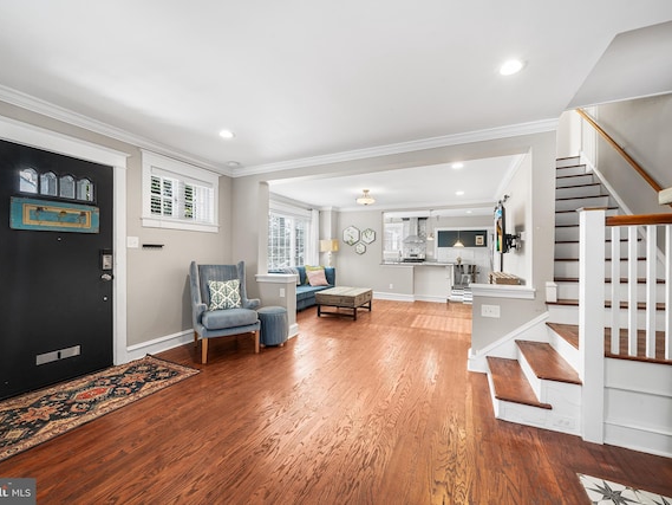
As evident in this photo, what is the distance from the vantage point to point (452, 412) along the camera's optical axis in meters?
2.13

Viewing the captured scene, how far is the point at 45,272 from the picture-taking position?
237 centimetres

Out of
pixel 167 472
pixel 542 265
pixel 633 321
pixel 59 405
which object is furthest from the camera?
pixel 542 265

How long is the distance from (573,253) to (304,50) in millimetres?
3129

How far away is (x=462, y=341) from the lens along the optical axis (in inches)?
152

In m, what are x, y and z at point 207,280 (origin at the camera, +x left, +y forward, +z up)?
(1.61, 3.49, -0.36)

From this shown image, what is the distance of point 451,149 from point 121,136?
11.3ft

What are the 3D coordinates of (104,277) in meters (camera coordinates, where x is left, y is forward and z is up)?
(2.31, 2.76, -0.25)

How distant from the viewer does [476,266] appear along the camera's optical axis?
9.07 m

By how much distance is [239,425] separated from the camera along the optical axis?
6.33 feet

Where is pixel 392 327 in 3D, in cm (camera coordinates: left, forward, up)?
(-92, 460, -122)

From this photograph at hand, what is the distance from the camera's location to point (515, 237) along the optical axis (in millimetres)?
3350

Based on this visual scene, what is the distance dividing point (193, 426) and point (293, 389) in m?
0.81

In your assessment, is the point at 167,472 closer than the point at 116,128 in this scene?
Yes

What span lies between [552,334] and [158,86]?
3800 mm

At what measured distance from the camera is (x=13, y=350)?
2209mm

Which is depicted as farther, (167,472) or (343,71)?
(343,71)

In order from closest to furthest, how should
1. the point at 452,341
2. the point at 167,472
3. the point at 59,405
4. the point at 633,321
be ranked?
the point at 167,472 < the point at 633,321 < the point at 59,405 < the point at 452,341

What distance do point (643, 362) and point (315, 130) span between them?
9.82 feet

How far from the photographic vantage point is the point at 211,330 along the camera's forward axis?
300 cm

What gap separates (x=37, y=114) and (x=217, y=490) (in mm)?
3175

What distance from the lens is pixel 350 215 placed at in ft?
25.5

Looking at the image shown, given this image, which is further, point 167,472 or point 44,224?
point 44,224
